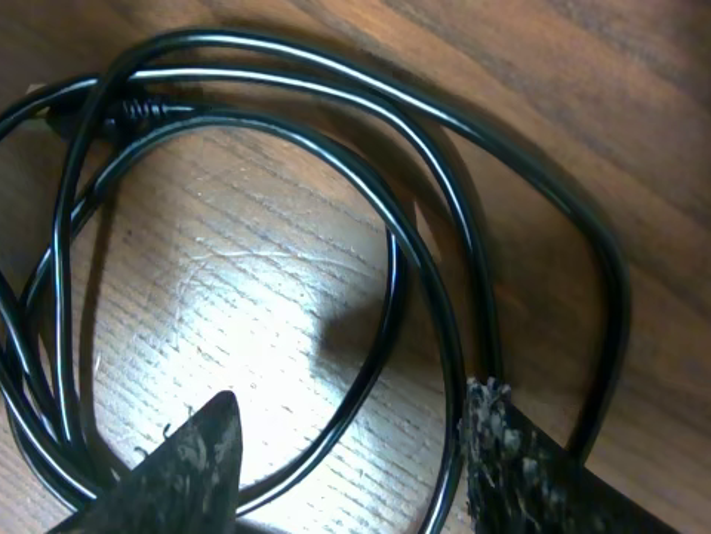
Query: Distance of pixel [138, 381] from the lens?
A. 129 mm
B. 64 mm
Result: A.
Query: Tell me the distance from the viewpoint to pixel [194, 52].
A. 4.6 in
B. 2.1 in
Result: A.
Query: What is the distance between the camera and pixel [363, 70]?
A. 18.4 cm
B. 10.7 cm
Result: B.
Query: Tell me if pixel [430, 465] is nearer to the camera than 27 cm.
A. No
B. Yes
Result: B.
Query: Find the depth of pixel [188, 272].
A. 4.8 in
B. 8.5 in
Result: A.
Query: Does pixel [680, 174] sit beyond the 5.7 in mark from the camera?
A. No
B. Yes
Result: A.
